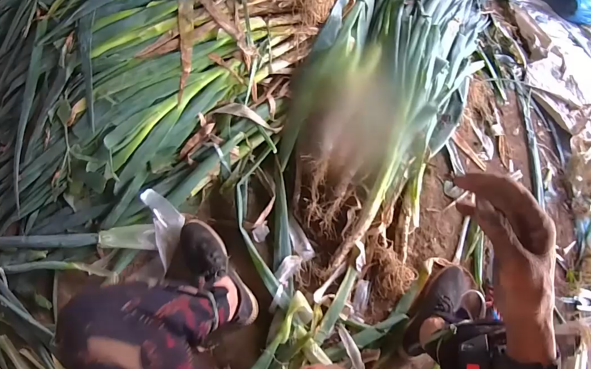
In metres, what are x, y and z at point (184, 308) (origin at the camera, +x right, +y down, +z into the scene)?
(-0.150, 0.163, 0.422)

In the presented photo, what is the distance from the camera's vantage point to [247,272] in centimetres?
74.1

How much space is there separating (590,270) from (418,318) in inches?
26.49

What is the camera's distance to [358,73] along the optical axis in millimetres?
806

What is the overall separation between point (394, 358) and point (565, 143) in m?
0.953

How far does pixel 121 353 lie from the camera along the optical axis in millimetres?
268

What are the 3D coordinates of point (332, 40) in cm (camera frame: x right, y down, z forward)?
(8.2, -33.3, 74.0)

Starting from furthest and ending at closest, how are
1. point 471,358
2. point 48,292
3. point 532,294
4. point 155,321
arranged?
point 48,292
point 155,321
point 471,358
point 532,294

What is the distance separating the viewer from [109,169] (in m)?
0.670

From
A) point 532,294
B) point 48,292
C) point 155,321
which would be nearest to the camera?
point 532,294

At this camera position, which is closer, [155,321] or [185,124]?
[155,321]

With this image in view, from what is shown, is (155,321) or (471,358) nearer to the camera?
(471,358)

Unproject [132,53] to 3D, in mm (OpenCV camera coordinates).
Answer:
(-361, -300, 667)

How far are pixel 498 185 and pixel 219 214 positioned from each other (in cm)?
63.0

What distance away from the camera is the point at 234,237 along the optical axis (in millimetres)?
758

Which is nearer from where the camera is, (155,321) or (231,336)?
(155,321)

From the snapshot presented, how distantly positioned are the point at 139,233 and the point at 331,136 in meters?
0.493

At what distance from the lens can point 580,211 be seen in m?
0.850

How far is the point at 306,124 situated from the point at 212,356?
56.6 centimetres

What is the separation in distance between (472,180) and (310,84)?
62.3cm

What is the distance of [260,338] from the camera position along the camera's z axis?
702 mm

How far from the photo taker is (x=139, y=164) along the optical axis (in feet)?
2.364

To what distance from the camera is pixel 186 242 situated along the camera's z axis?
27.59 inches
